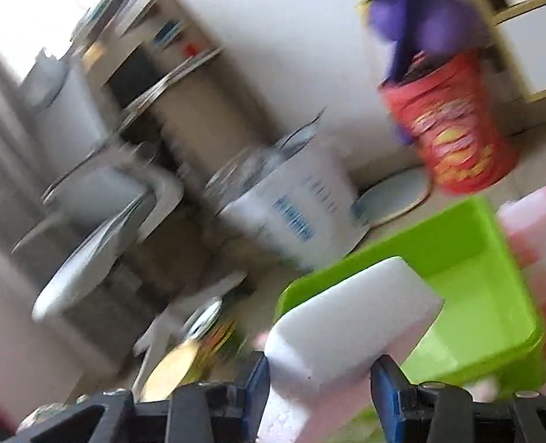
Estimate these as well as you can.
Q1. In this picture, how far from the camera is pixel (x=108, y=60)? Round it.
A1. 171 cm

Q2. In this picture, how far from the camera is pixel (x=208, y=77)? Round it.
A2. 147 cm

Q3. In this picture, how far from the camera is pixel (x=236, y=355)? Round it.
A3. 42 cm

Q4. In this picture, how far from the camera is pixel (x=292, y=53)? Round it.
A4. 129 cm

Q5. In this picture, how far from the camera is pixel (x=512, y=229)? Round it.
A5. 42 cm

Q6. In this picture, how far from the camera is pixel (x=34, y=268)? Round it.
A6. 148 cm

